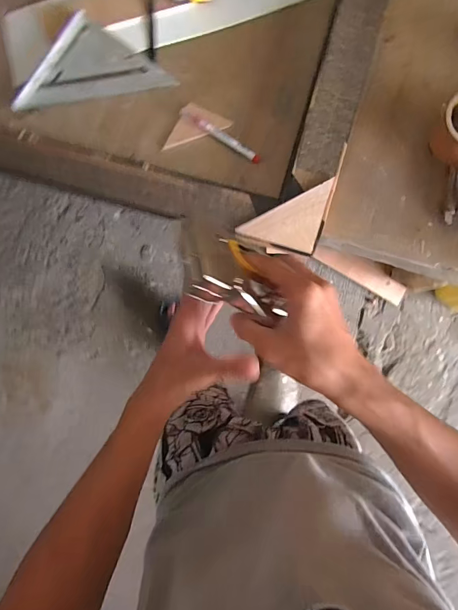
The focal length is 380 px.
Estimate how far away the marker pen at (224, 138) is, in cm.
57.2
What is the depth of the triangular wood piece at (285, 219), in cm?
51.9
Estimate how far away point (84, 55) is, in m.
0.586
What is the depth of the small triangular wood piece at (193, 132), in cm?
58.0
